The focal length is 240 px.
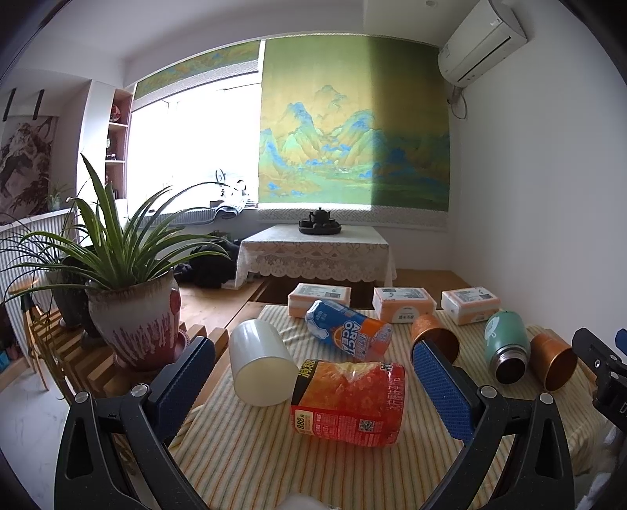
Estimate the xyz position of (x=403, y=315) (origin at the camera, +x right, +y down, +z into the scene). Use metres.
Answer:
(0.163, 0.089, 0.423)

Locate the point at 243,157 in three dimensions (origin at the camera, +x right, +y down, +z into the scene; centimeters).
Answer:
(-75.5, -116.6, 230.2)

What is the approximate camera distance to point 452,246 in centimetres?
169.8

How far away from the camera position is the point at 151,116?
6.150 feet

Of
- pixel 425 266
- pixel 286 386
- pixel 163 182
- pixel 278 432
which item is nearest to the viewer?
pixel 278 432

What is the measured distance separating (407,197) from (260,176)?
1.105m

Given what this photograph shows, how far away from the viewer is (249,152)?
2.281 meters

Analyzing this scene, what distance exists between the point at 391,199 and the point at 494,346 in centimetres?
155.4

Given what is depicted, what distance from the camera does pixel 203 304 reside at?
3.833 ft

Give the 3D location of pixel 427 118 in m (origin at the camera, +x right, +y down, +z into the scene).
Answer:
(0.841, -1.117, 1.415)

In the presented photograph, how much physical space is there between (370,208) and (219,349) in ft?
5.009

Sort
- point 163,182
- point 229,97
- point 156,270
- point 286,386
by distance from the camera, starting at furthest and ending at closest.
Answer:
point 163,182 → point 229,97 → point 156,270 → point 286,386

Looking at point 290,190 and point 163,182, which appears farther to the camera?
point 163,182

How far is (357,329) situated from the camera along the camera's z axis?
313 mm

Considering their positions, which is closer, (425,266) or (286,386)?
(286,386)

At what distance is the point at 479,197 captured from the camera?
1.277 metres

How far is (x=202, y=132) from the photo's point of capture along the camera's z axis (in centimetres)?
223.7

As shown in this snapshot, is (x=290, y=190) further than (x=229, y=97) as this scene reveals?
No

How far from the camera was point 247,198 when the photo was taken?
6.219ft

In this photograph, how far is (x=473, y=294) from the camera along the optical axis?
1.396 feet

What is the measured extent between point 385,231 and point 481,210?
72.9cm

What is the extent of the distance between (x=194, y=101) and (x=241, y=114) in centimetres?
72.7

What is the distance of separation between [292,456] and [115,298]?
0.893ft
